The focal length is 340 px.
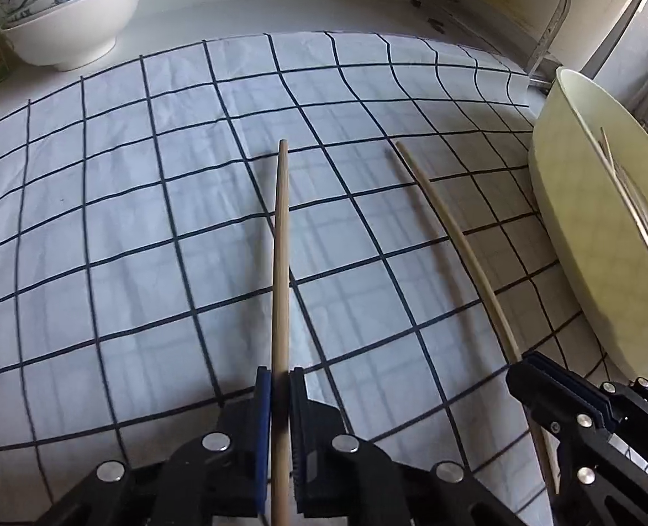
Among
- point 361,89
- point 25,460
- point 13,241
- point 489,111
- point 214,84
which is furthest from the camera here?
point 489,111

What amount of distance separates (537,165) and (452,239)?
0.340ft

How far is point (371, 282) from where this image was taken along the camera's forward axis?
0.526ft

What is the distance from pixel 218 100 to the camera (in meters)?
0.198

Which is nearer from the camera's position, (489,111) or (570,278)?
(570,278)

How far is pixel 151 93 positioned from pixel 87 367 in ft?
0.590

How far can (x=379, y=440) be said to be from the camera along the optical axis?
0.128 meters

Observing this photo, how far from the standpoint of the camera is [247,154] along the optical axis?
182 millimetres

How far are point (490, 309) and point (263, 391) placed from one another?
0.408ft

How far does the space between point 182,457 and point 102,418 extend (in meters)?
0.077

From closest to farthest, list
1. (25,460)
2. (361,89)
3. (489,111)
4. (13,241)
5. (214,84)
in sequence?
(25,460), (13,241), (214,84), (361,89), (489,111)

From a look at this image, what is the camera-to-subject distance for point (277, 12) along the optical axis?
0.956 ft

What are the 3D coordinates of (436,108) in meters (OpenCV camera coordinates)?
(0.092, -0.124, 0.241)

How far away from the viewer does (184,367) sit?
0.413 feet

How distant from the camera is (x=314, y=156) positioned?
190 mm

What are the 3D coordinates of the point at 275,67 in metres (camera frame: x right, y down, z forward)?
(-0.031, -0.143, 0.216)

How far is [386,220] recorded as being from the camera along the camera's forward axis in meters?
0.179

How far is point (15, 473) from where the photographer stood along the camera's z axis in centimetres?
8.2

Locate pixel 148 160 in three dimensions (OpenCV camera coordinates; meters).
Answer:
(-0.098, -0.061, 0.168)

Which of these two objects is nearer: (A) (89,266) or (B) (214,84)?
(A) (89,266)

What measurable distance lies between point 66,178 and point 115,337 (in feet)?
0.358

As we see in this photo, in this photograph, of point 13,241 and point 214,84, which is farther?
point 214,84

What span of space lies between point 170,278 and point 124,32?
11.89 inches
